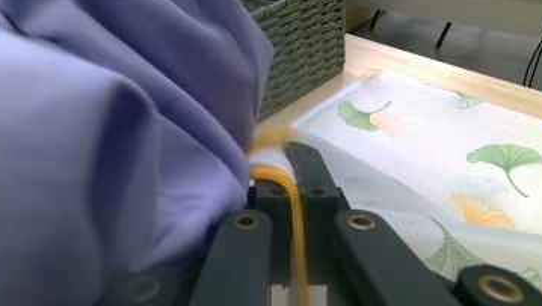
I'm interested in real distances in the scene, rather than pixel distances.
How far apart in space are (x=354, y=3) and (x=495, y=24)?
59.7 centimetres

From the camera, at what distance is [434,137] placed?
320 mm

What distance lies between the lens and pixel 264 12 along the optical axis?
31.3cm

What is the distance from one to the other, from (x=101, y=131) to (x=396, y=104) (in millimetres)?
350

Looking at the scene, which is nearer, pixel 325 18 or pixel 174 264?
pixel 174 264

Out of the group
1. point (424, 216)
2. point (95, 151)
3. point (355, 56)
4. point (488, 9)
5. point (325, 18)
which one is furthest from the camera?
point (488, 9)

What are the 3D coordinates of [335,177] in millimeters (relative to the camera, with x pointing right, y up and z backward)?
(56, -21, -292)

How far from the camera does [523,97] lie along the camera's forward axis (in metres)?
0.34

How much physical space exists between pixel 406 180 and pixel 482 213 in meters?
0.06

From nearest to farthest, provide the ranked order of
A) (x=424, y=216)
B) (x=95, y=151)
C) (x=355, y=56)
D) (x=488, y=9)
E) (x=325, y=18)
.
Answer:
(x=95, y=151)
(x=424, y=216)
(x=325, y=18)
(x=355, y=56)
(x=488, y=9)

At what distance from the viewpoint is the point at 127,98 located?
0.06 m

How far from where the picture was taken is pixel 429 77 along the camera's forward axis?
1.280ft

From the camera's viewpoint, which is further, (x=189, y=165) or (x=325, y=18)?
(x=325, y=18)

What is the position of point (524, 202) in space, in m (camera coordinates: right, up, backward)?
(0.191, -0.038, -0.257)

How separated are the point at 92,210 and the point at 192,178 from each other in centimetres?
2.4

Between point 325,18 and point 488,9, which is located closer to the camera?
point 325,18

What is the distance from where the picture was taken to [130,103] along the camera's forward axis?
0.06 metres

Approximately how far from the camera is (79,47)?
0.07 metres

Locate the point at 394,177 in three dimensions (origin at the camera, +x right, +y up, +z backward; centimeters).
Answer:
(10.8, -2.1, -29.4)

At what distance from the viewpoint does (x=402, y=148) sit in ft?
1.04

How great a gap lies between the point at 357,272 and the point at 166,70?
6.2 centimetres

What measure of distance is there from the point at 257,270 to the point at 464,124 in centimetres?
33.4

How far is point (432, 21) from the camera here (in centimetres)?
188.1
